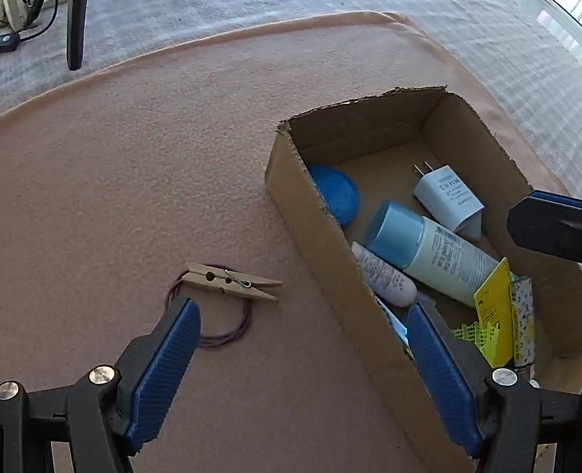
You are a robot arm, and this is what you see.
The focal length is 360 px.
Question: depth from camera for point (422,169)
(Unit: mm) Number only.
Answer: 292

Question: Give an estimate of the distance between point (502,251) and point (477,380). (Unit: mm) Number only.
Answer: 241

Question: Looking at this photo, is point (218,284) farther from the camera than point (549,182)?
Answer: nope

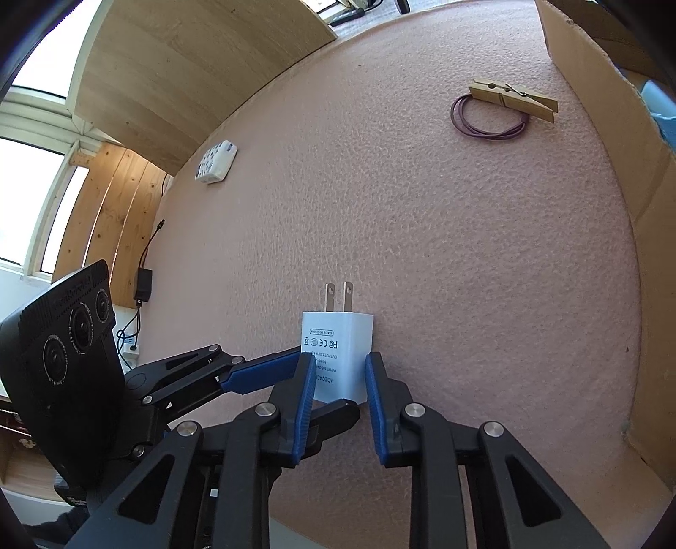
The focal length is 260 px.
Question: depth from camera for point (532,219)
(Unit: mm) Number only.
Answer: 98

Question: Give an estimate of the distance between point (532,219) and point (518,281). (Unit: mm) Number only.
Answer: 33

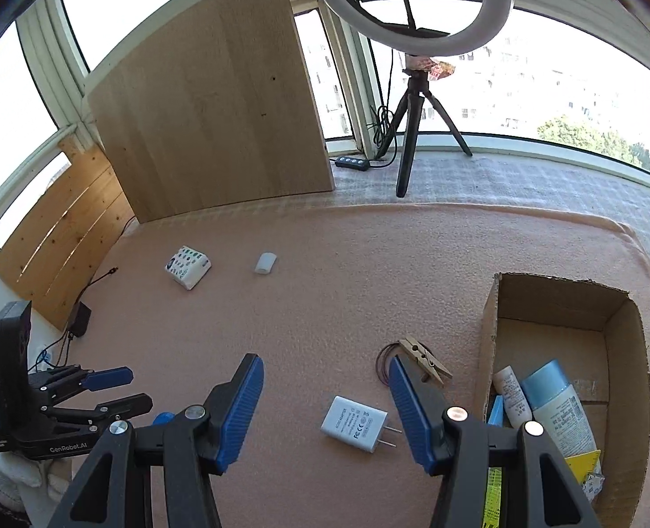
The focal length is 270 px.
Question: depth from camera for point (477,215)
(Unit: mm) Number only.
Answer: 330

Question: Give an estimate of the distance between point (477,215) and point (412,290). (Unit: mm) Number only.
Answer: 157

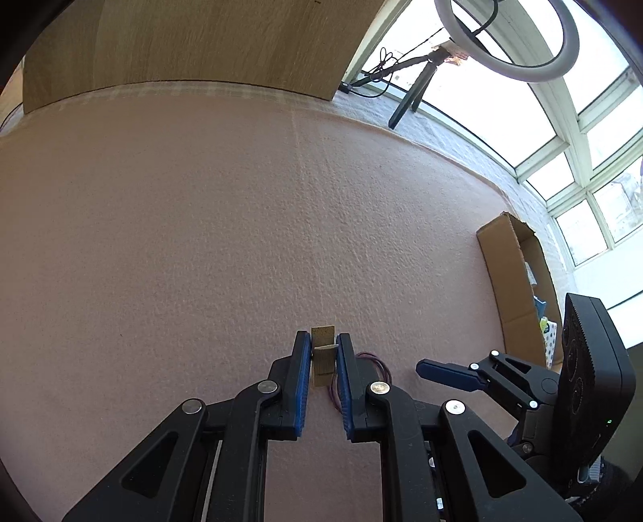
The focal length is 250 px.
Question: depth from camera for point (261,73)
(Unit: mm) Number only.
Answer: 253

Question: Give an estimate of the distance between point (426,264) and point (261,73). (Unit: mm) Number only.
Answer: 334

